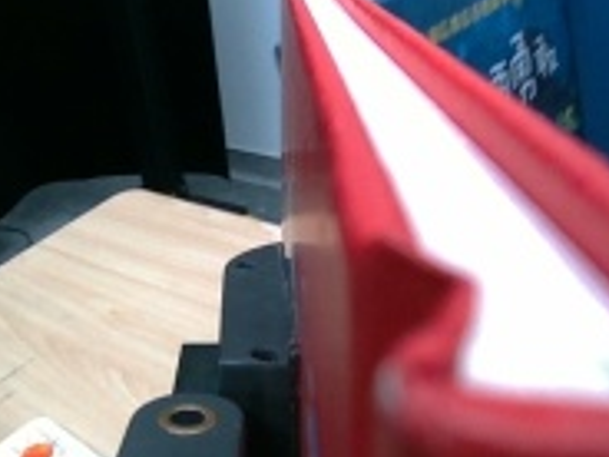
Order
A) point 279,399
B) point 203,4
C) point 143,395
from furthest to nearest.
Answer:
point 203,4
point 143,395
point 279,399

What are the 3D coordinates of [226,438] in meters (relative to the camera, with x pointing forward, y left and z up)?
(0.072, 0.008, -0.021)

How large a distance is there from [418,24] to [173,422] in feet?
0.80

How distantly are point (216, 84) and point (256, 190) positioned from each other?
1.328 ft

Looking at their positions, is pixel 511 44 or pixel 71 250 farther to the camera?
pixel 71 250

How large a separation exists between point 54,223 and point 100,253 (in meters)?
1.42

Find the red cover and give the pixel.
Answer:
(557,408)

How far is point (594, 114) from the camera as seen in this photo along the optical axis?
1.338 ft

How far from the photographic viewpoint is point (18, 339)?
0.59 meters

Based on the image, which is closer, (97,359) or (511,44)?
(511,44)

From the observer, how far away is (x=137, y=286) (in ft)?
2.10

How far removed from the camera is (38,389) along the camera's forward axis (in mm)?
532

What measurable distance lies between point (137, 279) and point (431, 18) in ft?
1.42

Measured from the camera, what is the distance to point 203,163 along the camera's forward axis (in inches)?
74.66

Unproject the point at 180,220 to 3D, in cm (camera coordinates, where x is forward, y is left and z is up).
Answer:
(74.0, 12.9, 0.8)

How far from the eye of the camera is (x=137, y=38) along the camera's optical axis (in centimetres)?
167.4

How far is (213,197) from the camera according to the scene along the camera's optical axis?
6.754ft

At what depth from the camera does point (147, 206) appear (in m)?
0.78
